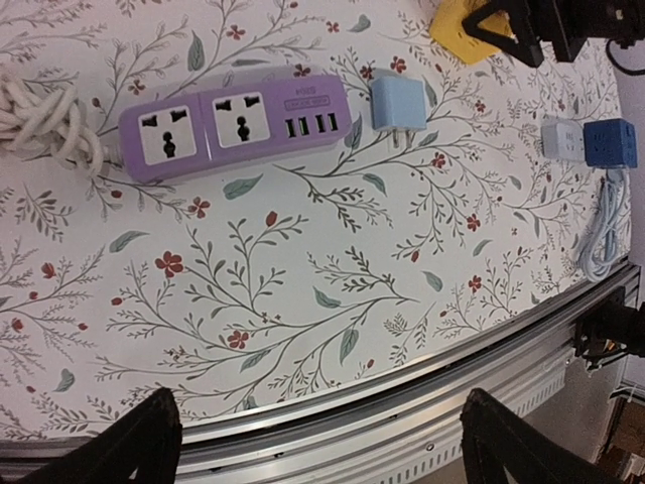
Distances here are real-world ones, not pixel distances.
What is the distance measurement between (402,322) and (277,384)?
0.407 feet

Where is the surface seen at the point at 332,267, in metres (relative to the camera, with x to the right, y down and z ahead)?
(0.010, 0.025, 0.273)

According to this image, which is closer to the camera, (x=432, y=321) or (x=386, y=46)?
(x=386, y=46)

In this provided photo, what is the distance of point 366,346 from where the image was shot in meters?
0.290

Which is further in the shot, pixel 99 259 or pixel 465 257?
pixel 465 257

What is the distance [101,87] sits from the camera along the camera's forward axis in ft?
0.665

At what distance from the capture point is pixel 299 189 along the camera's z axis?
260mm

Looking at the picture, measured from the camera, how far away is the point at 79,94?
0.197 meters

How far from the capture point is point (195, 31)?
222mm

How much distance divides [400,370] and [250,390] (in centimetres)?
15.3

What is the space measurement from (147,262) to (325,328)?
148 millimetres

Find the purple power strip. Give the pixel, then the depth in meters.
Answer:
(237, 122), 0.211 meters

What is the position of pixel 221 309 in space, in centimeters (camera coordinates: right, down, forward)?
(-7.3, 5.4, 24.7)

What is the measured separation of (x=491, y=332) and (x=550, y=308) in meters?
0.133

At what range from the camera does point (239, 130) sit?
0.212 meters

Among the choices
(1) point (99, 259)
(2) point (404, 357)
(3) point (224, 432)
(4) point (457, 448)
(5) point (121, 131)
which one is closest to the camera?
(5) point (121, 131)

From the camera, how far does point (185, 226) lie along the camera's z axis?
234mm

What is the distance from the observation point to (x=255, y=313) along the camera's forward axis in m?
0.256

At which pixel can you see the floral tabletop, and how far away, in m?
(302,282), 0.266 m
